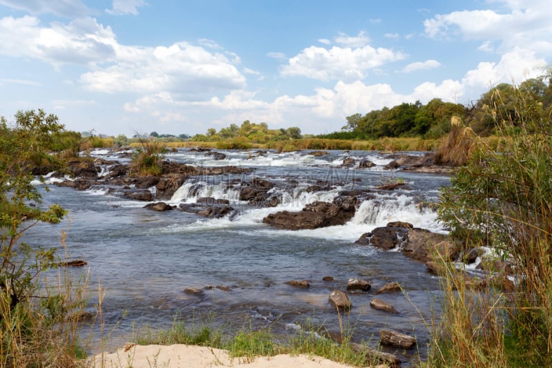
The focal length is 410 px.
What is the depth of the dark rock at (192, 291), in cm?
716.0
